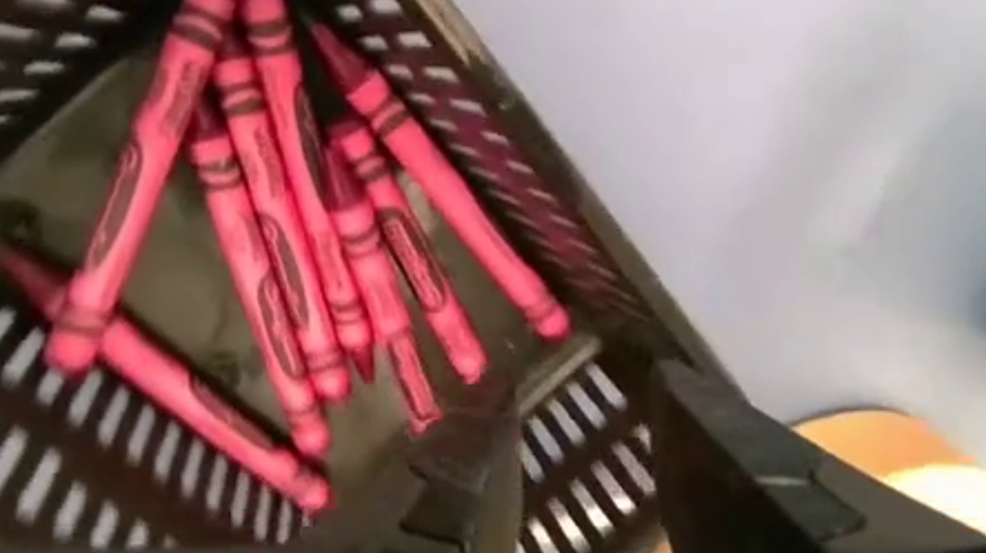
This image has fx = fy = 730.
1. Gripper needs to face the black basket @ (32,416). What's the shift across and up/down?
Translate 0.098 m to the left and 0.013 m down.
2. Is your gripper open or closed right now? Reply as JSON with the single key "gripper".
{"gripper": "open"}
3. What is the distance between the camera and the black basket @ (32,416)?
It's roughly 0.131 m from the lens.
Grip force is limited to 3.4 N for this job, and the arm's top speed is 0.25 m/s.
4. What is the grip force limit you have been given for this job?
The grip force limit is 3.4 N.
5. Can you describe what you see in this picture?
A dark slatted basket on a pale surface holds several pinkish-red crayons, with my dark gripper fingers reaching in at the bottom and a round orange object at the lower right.
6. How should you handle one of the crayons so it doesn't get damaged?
Grip it gently around the middle.
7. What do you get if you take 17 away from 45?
28
